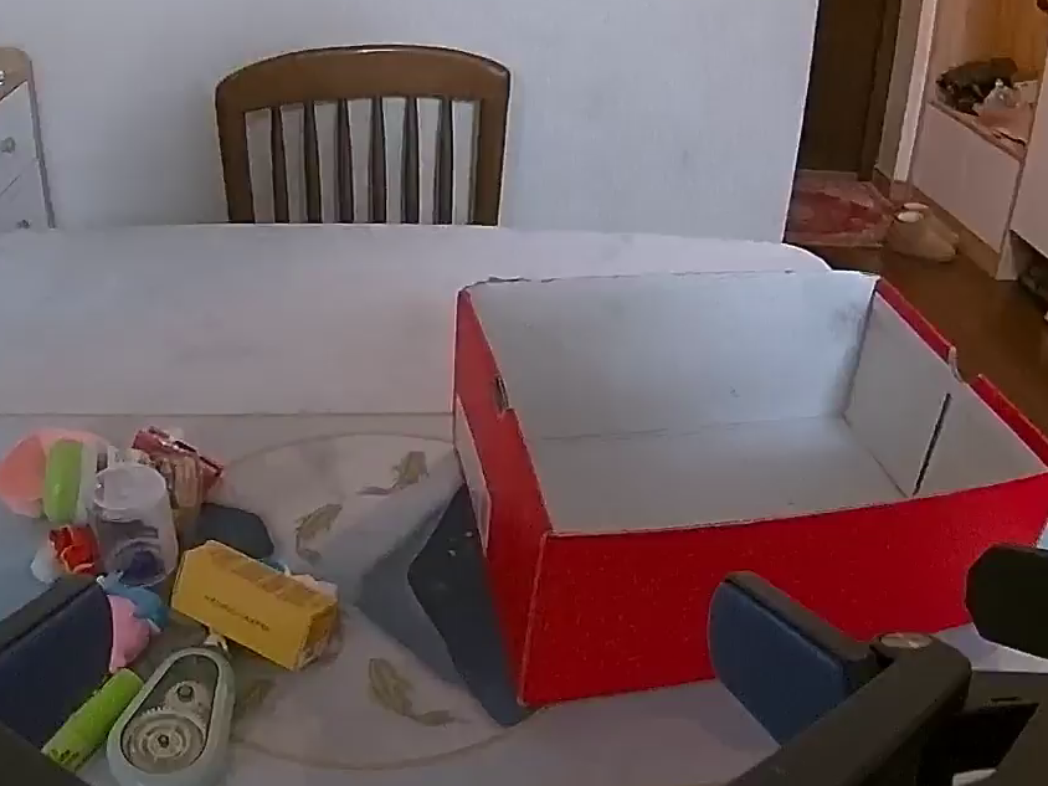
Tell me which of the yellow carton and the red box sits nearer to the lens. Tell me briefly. The yellow carton is closest.
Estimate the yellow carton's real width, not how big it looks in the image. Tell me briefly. Just about 3.9 cm.
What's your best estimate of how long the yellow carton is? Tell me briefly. Estimated 7.6 cm.
